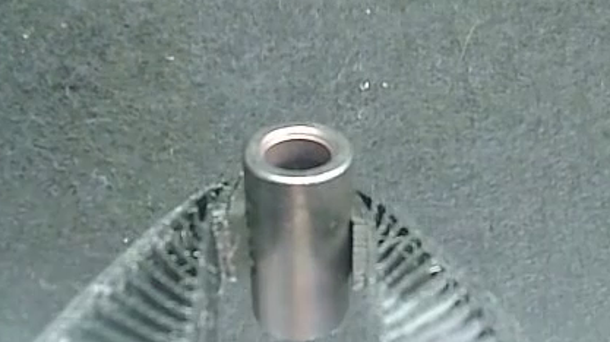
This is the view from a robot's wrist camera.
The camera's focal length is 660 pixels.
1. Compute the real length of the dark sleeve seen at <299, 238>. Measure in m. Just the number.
0.041
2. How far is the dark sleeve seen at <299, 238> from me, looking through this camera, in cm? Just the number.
11.3
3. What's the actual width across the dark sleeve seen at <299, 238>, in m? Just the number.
0.018
